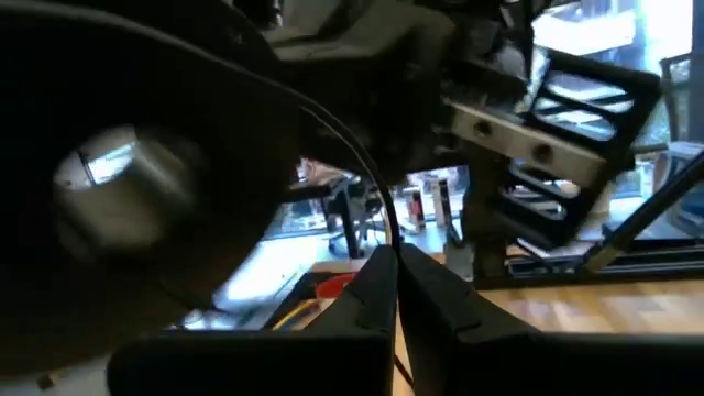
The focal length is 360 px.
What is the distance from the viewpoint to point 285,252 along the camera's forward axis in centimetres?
342.8

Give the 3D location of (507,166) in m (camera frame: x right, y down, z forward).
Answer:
(0.055, -0.013, 0.128)

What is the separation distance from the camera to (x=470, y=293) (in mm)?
71

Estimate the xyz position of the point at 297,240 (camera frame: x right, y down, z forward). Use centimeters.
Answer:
(-59.6, 40.1, 368.7)

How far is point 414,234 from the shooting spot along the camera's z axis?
3281 millimetres

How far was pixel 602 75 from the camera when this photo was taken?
10.5 centimetres

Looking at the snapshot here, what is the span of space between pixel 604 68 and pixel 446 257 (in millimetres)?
618

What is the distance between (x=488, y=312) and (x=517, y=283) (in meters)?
0.594

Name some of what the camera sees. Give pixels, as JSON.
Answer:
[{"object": "cords", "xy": [354, 145]}]

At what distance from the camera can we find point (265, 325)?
0.605 m

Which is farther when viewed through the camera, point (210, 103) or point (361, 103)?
point (361, 103)

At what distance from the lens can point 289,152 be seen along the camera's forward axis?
0.107 metres

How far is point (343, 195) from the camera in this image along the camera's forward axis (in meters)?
2.319

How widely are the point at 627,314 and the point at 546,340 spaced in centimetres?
58.0

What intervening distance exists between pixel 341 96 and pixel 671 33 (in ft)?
11.728

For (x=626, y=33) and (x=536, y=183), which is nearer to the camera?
(x=536, y=183)

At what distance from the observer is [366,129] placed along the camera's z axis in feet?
0.415
